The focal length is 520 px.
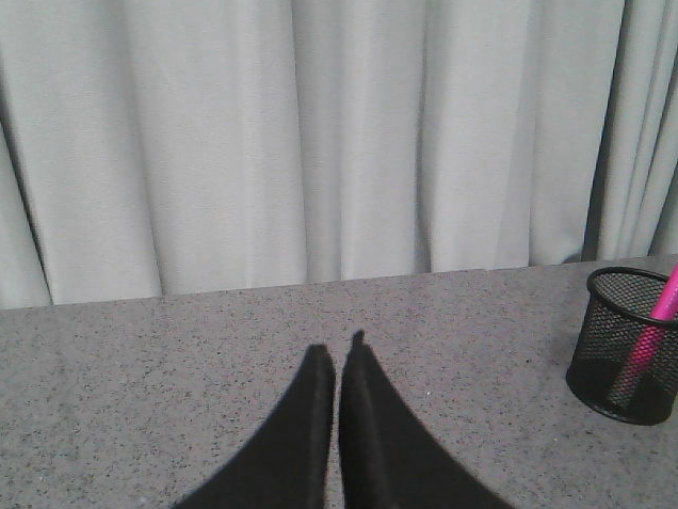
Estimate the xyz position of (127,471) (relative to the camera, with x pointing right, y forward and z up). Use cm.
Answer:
(-14.3, 36.5, -14.6)

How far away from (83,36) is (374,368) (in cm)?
45.8

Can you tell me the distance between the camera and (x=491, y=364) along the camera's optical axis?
18.90 inches

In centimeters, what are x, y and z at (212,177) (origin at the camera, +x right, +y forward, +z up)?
(-13.1, 54.4, 8.0)

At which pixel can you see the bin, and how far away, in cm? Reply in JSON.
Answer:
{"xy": [600, 351], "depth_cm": 42.5}

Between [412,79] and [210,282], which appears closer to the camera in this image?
[412,79]

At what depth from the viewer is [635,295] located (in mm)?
446

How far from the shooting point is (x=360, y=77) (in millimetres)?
518

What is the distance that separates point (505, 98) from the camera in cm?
54.1

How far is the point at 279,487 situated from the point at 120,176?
1.617 ft

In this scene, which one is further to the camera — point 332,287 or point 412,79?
point 332,287

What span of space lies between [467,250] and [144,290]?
0.370 metres

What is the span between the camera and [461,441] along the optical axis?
39.9 cm

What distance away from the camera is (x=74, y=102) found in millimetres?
462

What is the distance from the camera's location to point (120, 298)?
55.7 centimetres

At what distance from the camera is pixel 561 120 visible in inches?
24.40

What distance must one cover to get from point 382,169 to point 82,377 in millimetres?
349

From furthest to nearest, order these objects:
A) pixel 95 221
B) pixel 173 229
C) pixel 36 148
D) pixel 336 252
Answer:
pixel 336 252, pixel 173 229, pixel 95 221, pixel 36 148
